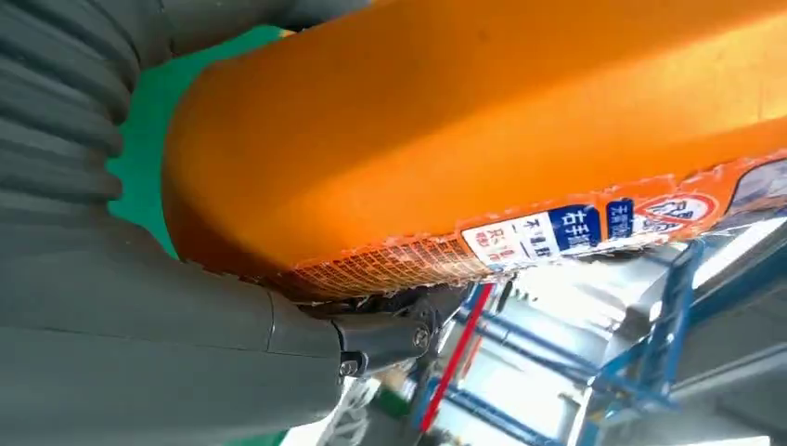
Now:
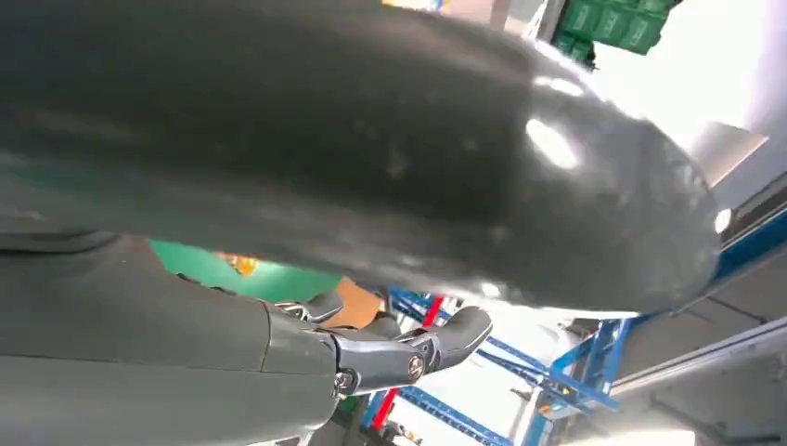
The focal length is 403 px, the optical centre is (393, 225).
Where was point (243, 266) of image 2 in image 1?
hidden
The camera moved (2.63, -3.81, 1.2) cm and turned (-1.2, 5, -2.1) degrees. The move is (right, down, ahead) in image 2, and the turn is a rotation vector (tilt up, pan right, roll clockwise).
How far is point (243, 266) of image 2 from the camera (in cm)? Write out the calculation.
Same point in image 1: hidden, so can't triangulate
Depth by eye ≈ 51.8 cm
